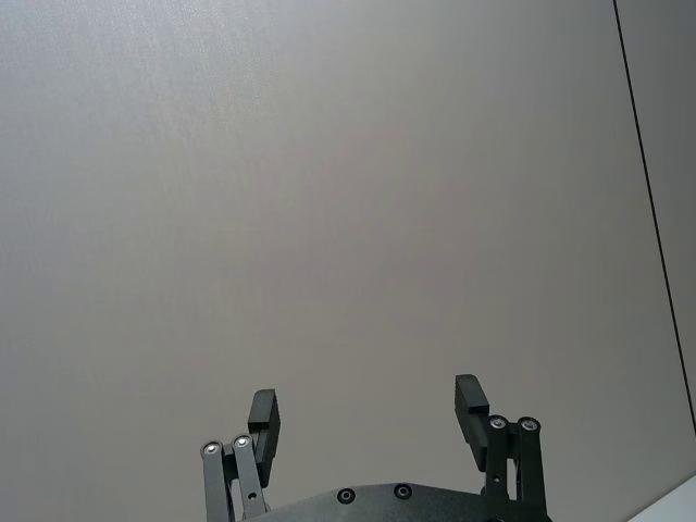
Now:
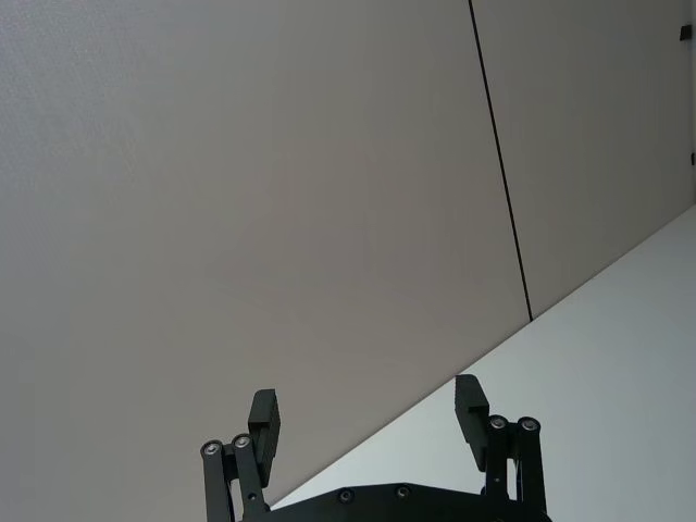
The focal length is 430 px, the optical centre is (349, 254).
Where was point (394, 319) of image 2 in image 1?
[581, 453]
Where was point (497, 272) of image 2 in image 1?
[668, 419]
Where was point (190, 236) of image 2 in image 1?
[449, 373]
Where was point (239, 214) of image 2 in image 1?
[481, 358]
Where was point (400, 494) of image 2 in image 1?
on the gripper
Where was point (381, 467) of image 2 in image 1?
out of view
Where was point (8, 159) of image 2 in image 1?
[355, 315]
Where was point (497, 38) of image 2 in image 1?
[671, 219]
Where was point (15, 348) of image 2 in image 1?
[337, 448]
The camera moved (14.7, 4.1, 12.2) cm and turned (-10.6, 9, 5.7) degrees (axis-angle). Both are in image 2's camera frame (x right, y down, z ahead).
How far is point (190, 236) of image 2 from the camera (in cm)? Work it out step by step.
Match in image 1: (449, 373)
Lens distortion: small
Without the rotation = (449, 373) rotated by (10.6, -9, -5.7) degrees = (385, 282)
Disparity in x = 385 − 190 = 195 px
Pixels from centre = 385 − 349 = 36 px
Depth = (focal length × move right − pixels from centre × move ahead) ÷ disparity = (430 × 14.7 − 36 × 12.2) ÷ 195 = (6321 − 439.2) ÷ 195 = 5881.8 ÷ 195 = 30.2 cm
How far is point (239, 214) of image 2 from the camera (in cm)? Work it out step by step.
Match in image 1: (481, 358)
Lens distortion: small
Without the rotation = (481, 358) rotated by (10.6, -9, -5.7) degrees = (413, 265)
Disparity in x = 413 − 239 = 174 px
Pixels from centre = 413 − 349 = 64 px
Depth = (focal length × move right − pixels from centre × move ahead) ÷ disparity = (430 × 14.7 − 64 × 12.2) ÷ 174 = (6321 − 780.8) ÷ 174 = 5540.2 ÷ 174 = 31.8 cm
